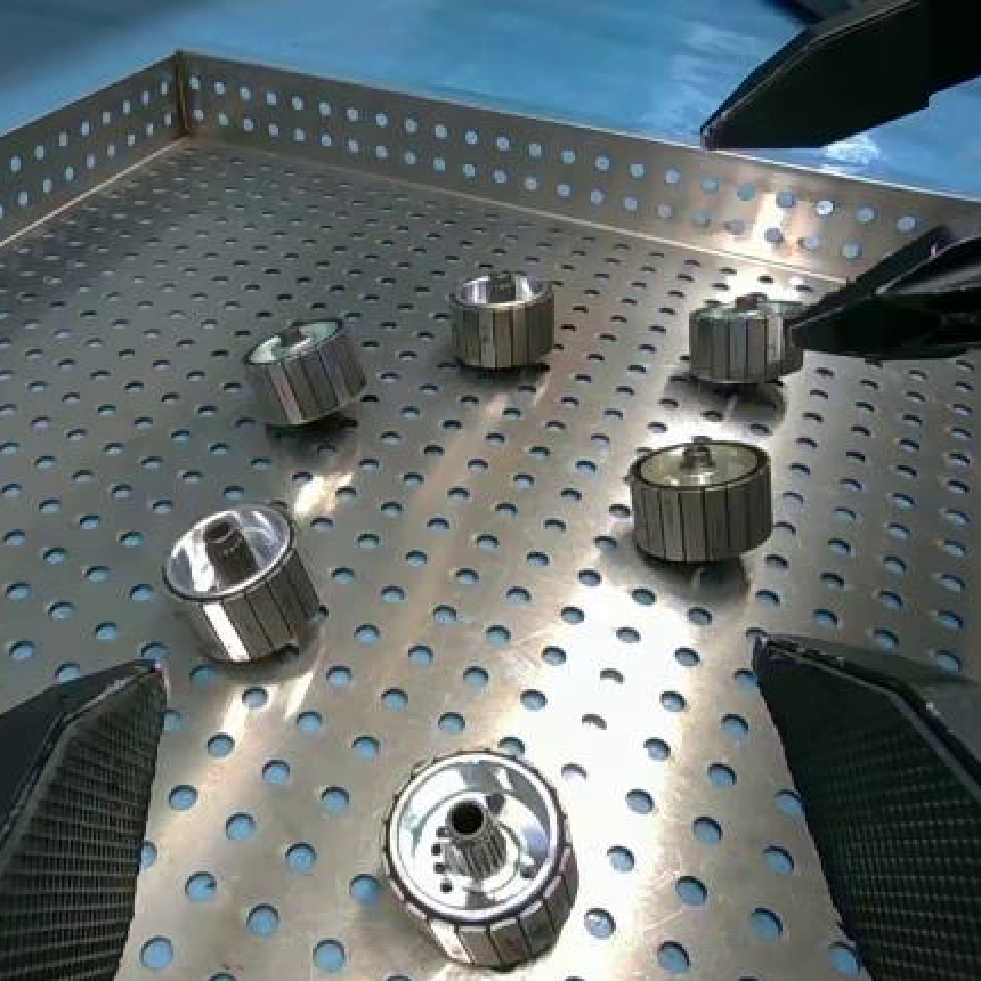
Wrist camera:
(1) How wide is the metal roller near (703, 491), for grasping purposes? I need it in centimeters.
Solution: Around 3.6cm.
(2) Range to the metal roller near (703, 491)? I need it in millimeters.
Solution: Around 239mm.
